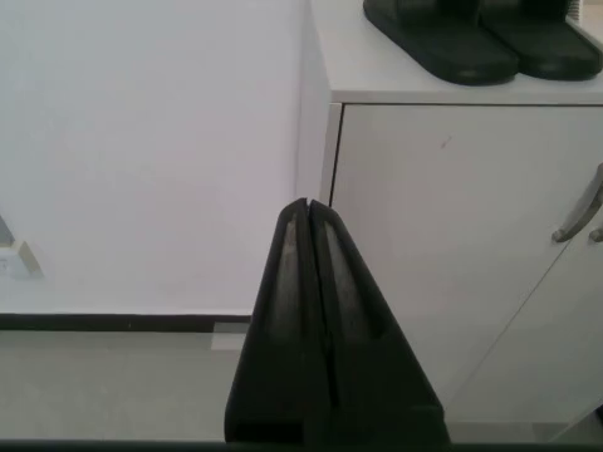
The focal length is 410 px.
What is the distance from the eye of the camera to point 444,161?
0.919ft

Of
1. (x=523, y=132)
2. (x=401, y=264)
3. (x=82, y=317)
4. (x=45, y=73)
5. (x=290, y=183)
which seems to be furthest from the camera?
(x=82, y=317)

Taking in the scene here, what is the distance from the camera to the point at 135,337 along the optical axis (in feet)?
2.555

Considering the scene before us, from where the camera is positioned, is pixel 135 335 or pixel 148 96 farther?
pixel 135 335

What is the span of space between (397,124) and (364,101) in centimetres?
2.8

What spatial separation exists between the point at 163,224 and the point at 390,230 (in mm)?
402

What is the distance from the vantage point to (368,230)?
31.8 cm

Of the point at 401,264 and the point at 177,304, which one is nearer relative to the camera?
the point at 401,264

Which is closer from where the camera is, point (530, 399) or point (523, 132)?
point (523, 132)

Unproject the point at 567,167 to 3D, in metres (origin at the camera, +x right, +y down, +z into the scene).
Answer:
(0.184, -0.041, 0.295)

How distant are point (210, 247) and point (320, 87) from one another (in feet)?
1.385

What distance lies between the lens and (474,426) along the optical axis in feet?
2.325

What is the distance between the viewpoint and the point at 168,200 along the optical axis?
581mm

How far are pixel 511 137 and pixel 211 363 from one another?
66.1cm

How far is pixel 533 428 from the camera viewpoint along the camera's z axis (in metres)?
0.703

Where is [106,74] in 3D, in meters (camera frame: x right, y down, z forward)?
(-0.227, -0.176, 0.457)

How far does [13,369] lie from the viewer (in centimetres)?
71.3

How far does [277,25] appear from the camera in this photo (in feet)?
1.444

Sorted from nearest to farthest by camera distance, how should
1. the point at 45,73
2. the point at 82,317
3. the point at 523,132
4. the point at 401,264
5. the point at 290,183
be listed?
the point at 523,132 < the point at 401,264 < the point at 45,73 < the point at 290,183 < the point at 82,317

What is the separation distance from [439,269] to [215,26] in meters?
0.341

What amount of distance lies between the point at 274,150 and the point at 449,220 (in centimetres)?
28.0

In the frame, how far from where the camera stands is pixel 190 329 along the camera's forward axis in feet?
2.590

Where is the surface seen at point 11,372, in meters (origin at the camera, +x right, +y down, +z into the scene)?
(-0.539, 0.272, 0.709)
